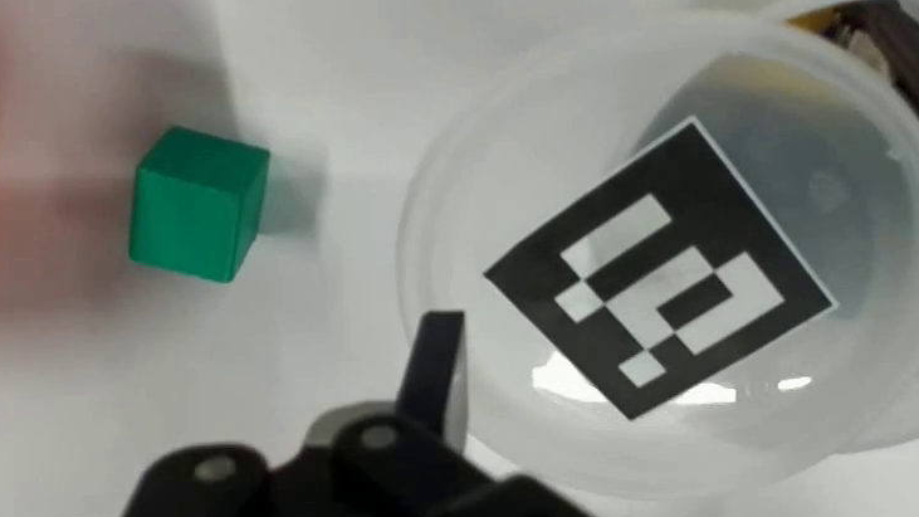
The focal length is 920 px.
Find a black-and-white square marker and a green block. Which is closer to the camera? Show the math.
Black-and-white square marker: at (663, 283), depth ≈ 21.0 cm
Green block: at (204, 174), depth ≈ 25.1 cm
Depths: 21.0 < 25.1
Closer: black-and-white square marker
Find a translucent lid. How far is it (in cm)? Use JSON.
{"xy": [679, 220], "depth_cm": 20.2}
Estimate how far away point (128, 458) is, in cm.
33.4
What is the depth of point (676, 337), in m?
0.217
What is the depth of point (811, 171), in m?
0.197
